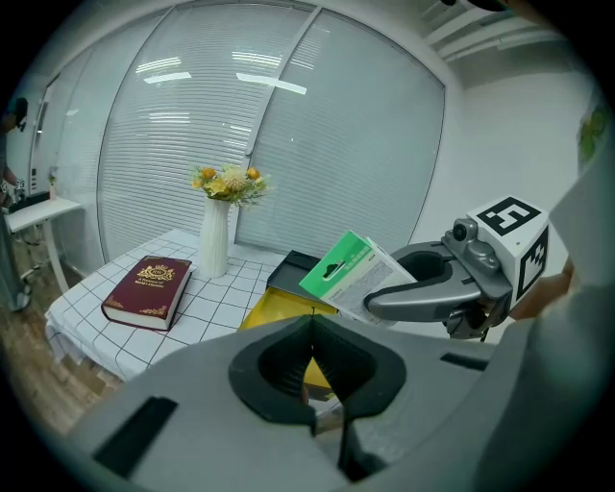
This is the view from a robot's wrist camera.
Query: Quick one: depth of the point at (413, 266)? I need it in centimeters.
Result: ~14.9 cm
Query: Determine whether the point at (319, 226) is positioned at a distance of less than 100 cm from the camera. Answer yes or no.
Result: yes
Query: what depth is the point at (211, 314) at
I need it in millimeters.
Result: ~283 mm
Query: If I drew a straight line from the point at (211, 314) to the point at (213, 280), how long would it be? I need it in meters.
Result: ~0.139 m
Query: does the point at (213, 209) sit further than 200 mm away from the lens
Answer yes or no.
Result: yes
